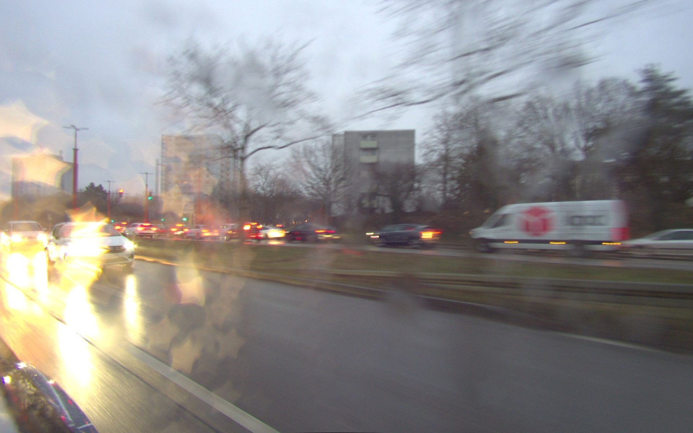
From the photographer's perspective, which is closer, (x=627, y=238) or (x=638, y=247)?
(x=627, y=238)

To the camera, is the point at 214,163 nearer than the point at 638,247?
No

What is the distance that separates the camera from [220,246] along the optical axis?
20.8m

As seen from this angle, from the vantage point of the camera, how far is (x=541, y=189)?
34.1 metres

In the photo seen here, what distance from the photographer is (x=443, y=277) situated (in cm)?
993

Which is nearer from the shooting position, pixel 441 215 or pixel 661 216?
pixel 661 216

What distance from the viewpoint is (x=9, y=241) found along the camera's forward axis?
20442mm

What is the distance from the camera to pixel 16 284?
9.13 metres

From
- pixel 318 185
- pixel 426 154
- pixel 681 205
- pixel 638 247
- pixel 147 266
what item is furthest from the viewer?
pixel 426 154

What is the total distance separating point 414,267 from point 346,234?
33.6 m

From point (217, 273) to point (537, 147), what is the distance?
102 feet

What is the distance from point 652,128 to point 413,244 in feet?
78.0

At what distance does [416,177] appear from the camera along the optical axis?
130 ft

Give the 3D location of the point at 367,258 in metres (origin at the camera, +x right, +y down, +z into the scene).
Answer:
(0.99, 1.59, 13.75)

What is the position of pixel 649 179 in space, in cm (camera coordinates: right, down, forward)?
(2606, -293, 3048)

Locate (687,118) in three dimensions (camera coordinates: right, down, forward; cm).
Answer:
(2294, -623, 2384)

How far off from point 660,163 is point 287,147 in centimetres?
2647

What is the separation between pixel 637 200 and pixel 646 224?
225cm

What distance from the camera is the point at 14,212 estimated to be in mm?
73289

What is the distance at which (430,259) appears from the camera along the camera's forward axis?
12522mm

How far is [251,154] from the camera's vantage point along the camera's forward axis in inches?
739

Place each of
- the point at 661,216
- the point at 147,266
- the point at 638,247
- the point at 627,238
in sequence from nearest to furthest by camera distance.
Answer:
the point at 147,266, the point at 627,238, the point at 638,247, the point at 661,216

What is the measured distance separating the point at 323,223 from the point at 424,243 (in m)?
26.5
